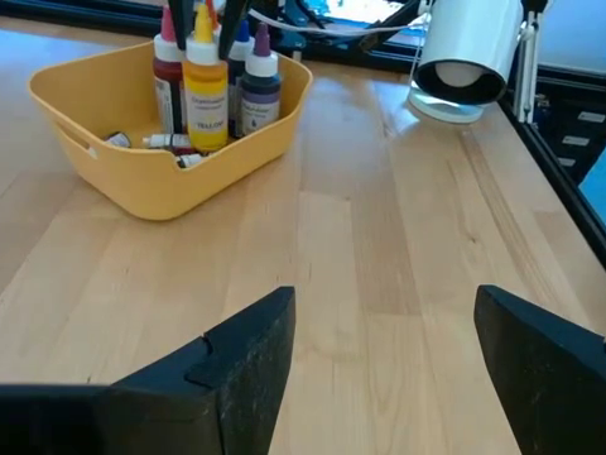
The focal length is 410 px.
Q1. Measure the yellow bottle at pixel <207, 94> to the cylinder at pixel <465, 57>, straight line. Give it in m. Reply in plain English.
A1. The actual distance between the yellow bottle at pixel <207, 94> and the cylinder at pixel <465, 57> is close to 0.272 meters.

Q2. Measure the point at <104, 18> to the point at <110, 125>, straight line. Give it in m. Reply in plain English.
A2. The actual distance between the point at <104, 18> and the point at <110, 125> is close to 0.282 meters.

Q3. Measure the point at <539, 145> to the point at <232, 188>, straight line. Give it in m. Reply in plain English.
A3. The actual distance between the point at <539, 145> and the point at <232, 188> is close to 0.382 meters.

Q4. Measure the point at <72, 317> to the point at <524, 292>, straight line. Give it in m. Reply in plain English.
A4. The actual distance between the point at <72, 317> and the point at <524, 292> is close to 0.325 meters.

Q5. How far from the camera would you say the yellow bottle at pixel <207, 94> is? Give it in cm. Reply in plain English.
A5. The yellow bottle at pixel <207, 94> has a depth from the camera of 33.5 centimeters.

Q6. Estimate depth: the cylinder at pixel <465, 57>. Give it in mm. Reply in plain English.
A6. In this image, the depth of the cylinder at pixel <465, 57> is roughly 421 millimeters.

